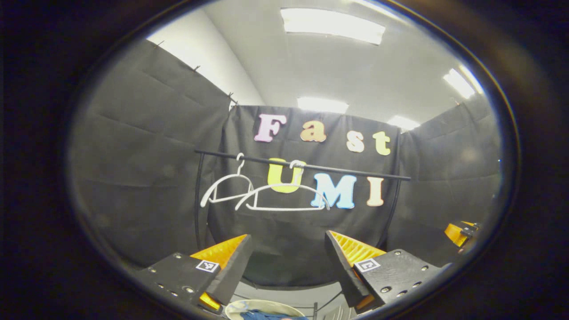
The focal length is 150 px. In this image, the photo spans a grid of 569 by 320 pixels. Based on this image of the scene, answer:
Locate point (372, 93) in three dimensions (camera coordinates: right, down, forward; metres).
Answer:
(1.568, -1.394, 1.886)

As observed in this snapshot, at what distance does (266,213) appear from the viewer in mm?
1175

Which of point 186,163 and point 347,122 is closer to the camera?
point 186,163

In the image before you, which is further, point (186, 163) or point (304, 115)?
point (304, 115)

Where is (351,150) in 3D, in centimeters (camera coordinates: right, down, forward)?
(62.5, -12.6, 121.4)

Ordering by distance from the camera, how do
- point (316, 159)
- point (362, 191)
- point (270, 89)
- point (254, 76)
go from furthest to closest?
point (270, 89)
point (254, 76)
point (316, 159)
point (362, 191)

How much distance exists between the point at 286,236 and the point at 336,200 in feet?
1.896

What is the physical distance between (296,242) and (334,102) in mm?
2849

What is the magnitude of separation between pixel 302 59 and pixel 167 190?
8.164 ft

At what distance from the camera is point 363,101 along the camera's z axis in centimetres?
222.7

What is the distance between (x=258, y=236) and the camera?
1137mm

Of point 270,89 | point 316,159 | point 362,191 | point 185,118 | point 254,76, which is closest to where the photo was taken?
point 185,118

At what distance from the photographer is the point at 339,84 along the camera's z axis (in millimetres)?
2004

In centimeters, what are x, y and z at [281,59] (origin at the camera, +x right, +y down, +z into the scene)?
(-4.3, -184.5, 168.7)

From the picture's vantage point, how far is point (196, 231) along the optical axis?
2.157ft

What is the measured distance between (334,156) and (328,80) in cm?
172.4

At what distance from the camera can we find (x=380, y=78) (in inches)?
56.23

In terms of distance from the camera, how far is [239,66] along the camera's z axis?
1745 mm

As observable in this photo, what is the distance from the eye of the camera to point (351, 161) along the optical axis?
3.964 feet

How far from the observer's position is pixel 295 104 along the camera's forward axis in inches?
124.02

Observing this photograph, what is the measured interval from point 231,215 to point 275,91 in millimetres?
2767

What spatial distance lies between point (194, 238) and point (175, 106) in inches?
54.65

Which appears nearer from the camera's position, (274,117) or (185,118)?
(185,118)
